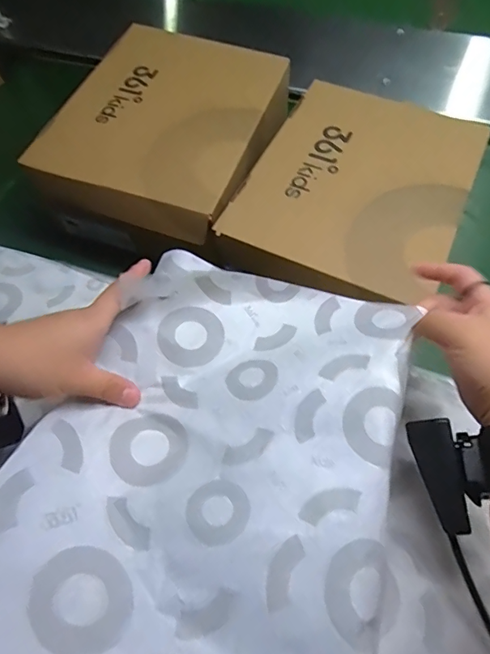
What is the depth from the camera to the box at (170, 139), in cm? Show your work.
Opposite edges: (218, 42), (93, 237)
Actual size parallel to the image plane: about 30.3 cm
Size in pixels = sqrt((218 - 93)^2 + (237 - 42)^2) = 232 px
Focal length: about 450 px
Distance from the camera = focal length * actual size / size in pixels = 450 * 30.3 / 232 = 58.8 cm
